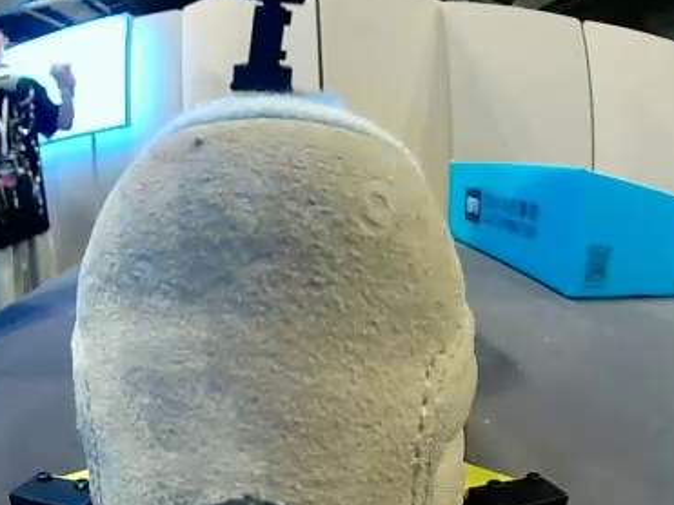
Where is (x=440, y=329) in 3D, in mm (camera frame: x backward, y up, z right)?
(-62, -12, 18)

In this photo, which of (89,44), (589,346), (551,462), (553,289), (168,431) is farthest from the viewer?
(89,44)

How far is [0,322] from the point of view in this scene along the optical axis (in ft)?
0.903

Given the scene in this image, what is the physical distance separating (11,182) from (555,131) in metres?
2.338

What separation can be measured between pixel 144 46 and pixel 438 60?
1515 mm

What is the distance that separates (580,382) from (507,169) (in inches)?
14.06

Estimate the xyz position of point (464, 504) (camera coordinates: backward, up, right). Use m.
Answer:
(-0.074, -0.058, 0.033)

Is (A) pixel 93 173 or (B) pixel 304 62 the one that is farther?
(A) pixel 93 173

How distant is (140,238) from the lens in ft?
0.183

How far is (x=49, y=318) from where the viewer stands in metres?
0.289

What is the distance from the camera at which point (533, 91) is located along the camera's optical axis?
167.8 cm

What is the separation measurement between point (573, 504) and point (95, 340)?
0.569ft

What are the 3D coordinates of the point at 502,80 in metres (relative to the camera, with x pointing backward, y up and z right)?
(-1.717, 0.913, 0.865)

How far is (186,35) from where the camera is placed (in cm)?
171.3

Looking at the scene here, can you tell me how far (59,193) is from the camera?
162.2 centimetres

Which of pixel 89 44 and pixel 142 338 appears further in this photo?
pixel 89 44

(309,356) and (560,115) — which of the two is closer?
(309,356)

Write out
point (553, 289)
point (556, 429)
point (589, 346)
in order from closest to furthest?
point (556, 429), point (589, 346), point (553, 289)

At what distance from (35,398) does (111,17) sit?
2132 millimetres

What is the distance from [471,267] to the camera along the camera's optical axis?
47.7 cm

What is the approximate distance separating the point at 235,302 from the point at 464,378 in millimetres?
42

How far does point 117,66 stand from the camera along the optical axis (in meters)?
1.560

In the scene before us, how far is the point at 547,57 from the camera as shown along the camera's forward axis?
1.609 m
